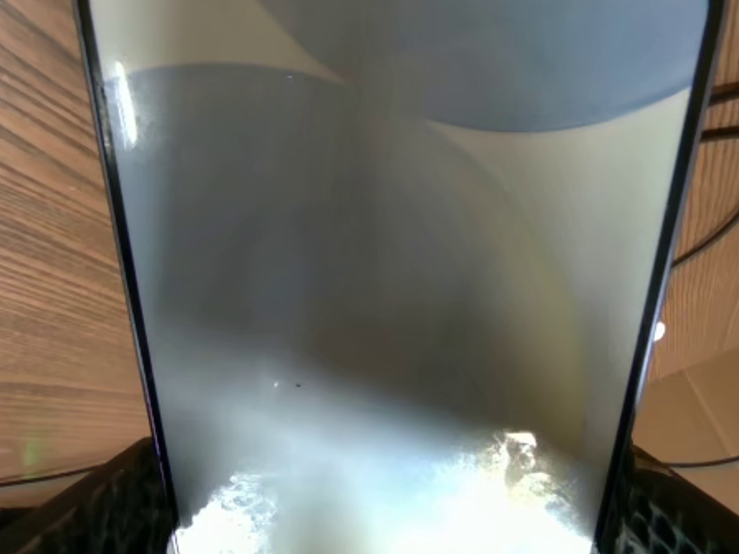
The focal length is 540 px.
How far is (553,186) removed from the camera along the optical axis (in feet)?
0.22

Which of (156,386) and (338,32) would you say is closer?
(338,32)

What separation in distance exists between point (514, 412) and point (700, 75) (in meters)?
0.05

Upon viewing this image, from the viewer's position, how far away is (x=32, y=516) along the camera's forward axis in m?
0.07

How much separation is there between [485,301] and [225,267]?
0.04 metres

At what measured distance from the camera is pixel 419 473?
8.4 cm

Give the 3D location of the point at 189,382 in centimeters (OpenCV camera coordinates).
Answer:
(-2.7, 1.6, 8.1)

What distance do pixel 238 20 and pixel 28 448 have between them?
349 mm

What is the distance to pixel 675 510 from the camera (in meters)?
0.07

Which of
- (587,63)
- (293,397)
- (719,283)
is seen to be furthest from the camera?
(719,283)

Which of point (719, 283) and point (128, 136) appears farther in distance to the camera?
point (719, 283)

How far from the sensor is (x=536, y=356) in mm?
75

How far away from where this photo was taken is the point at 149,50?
64 millimetres

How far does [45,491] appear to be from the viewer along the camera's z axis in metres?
0.40

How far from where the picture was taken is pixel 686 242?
33.2 centimetres

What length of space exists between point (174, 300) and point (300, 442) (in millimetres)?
28

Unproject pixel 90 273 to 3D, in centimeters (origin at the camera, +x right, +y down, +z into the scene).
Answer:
(-10.3, -0.1, 20.4)

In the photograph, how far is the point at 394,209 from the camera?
2.73 inches

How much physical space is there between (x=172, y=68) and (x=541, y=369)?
62 millimetres

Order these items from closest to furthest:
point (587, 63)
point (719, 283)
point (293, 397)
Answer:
point (587, 63) < point (293, 397) < point (719, 283)

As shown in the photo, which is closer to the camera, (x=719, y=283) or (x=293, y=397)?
(x=293, y=397)

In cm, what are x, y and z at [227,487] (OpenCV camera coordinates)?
(-2.3, 3.3, 8.7)

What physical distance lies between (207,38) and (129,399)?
287 millimetres
